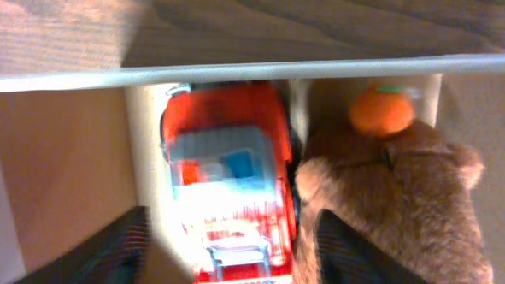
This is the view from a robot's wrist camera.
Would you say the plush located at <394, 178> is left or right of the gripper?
Right
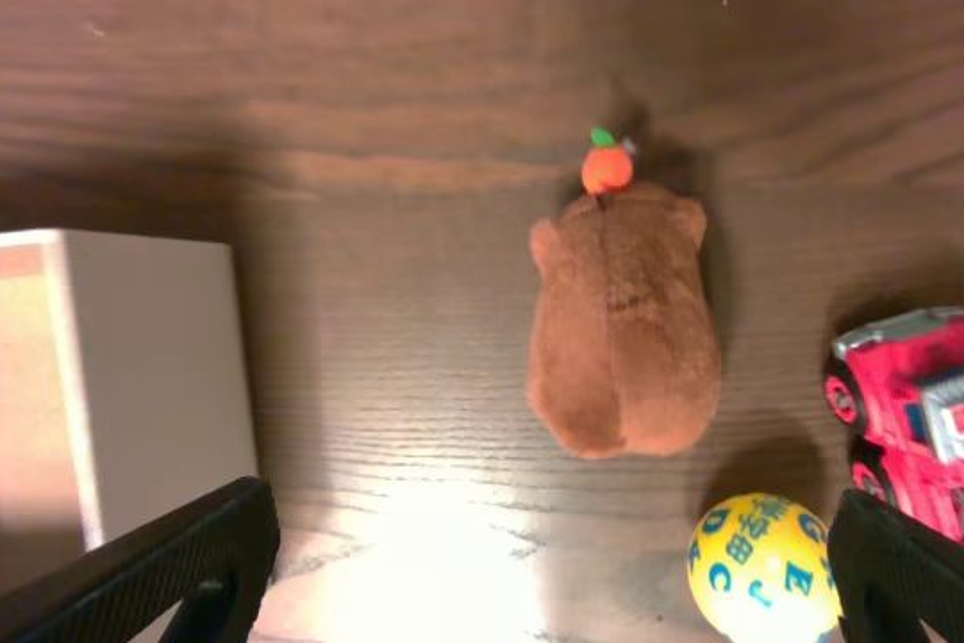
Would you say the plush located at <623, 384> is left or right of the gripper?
Right
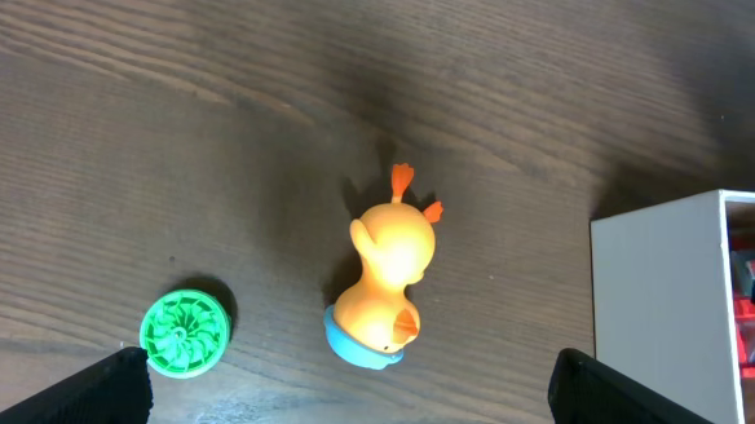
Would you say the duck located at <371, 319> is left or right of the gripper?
Right
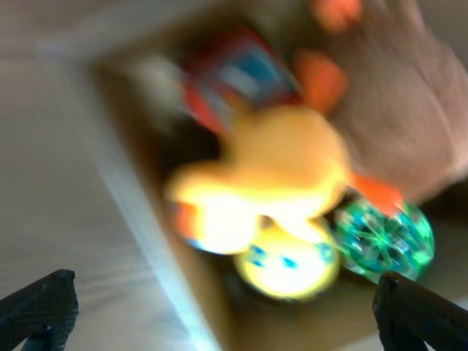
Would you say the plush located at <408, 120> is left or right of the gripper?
Right
